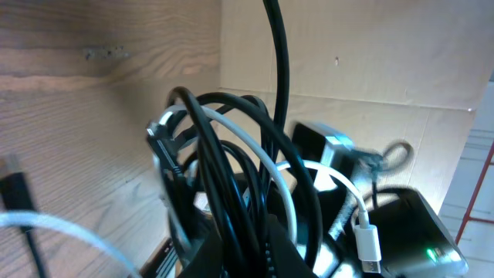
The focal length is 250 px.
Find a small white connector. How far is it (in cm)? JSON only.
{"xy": [364, 230], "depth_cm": 19.6}
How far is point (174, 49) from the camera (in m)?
0.52
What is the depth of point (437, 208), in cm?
83.2
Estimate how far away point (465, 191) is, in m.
2.38
